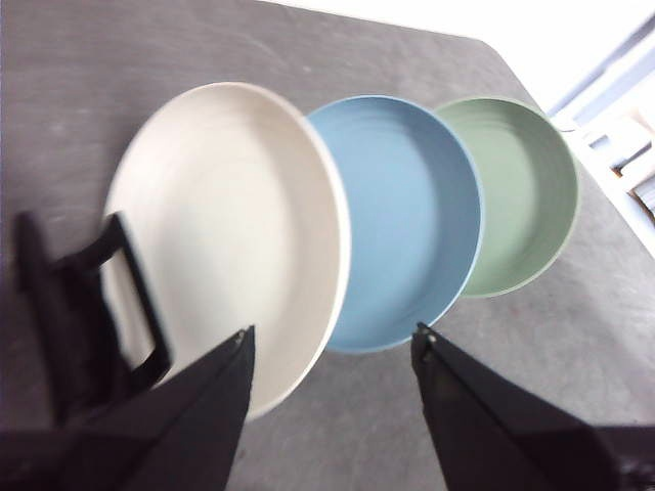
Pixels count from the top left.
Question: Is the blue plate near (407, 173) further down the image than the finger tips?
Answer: no

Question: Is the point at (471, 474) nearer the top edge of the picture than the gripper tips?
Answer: no

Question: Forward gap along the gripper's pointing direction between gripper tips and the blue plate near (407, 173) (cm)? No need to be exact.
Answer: 26 cm

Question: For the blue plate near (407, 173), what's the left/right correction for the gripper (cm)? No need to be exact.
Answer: right 6 cm

